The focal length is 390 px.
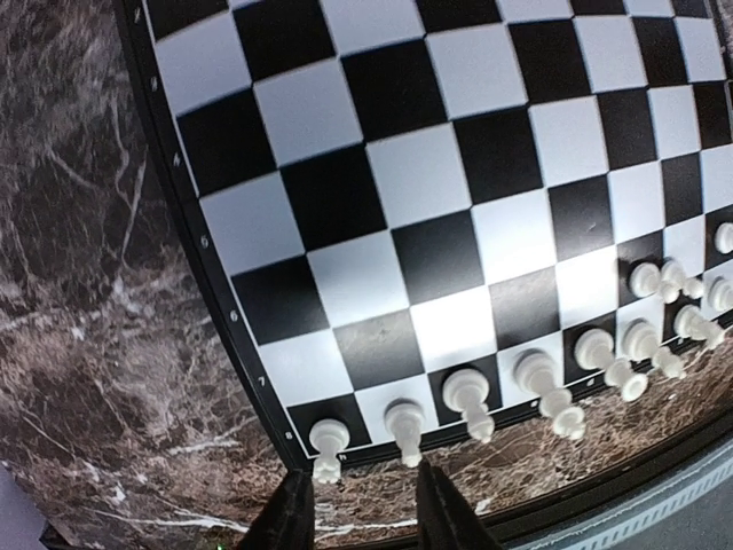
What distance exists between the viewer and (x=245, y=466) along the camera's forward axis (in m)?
0.20

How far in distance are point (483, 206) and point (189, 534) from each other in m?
0.28

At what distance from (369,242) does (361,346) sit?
43 millimetres

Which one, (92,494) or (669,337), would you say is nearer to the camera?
(669,337)

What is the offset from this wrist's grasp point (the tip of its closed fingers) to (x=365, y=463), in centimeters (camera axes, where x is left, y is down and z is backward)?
(-0.2, 3.7, -8.4)

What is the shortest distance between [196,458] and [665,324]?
26.6 centimetres

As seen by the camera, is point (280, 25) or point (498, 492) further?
point (498, 492)

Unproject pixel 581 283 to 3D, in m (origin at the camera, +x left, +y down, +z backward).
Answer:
(-0.096, 0.003, -0.149)

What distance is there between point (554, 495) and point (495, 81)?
0.825 feet

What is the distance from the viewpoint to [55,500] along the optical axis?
221 millimetres

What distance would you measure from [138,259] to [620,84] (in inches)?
8.75

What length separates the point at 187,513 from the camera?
0.21m

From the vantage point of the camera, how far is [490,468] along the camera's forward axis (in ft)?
0.66

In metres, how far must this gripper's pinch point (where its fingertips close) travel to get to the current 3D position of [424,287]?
0.08

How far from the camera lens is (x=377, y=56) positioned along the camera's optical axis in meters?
0.12

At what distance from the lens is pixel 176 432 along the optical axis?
19.1 centimetres

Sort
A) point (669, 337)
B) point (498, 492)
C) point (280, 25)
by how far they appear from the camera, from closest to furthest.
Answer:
point (280, 25) → point (669, 337) → point (498, 492)

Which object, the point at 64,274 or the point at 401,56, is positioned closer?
the point at 401,56

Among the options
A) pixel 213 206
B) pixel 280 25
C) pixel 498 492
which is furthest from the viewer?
pixel 498 492

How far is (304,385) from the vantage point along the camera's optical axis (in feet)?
0.53

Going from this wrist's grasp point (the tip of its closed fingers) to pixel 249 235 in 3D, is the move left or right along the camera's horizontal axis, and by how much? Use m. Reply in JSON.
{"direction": "left", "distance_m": 0.042}

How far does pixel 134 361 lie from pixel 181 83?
13.6cm

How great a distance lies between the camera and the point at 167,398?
0.603ft

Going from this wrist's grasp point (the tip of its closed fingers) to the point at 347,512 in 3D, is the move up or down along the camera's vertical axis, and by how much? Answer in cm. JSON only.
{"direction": "down", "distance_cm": 9.1}

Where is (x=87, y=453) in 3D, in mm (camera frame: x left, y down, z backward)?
(178, 117, -200)

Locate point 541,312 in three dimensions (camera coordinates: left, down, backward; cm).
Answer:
(-7.8, 1.5, -15.3)

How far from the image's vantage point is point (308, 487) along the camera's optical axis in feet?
0.28
